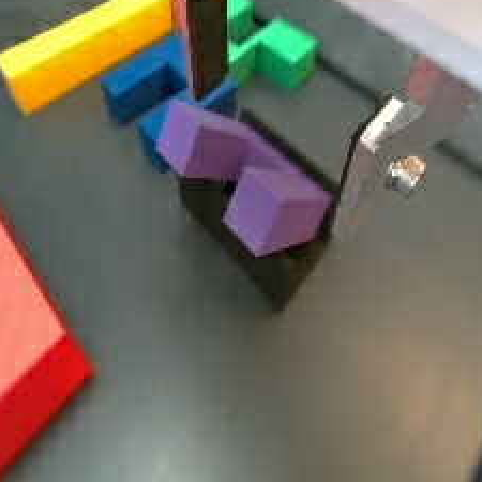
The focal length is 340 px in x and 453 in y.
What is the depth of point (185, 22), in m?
0.139
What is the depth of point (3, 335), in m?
0.190
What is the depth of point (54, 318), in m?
0.196
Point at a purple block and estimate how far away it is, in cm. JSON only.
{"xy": [268, 211], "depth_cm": 19.7}
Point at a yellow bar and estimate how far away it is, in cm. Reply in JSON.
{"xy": [41, 69], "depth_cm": 35.0}
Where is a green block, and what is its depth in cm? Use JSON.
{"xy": [285, 52], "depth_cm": 38.0}
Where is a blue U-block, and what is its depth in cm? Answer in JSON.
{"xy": [144, 84], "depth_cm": 35.2}
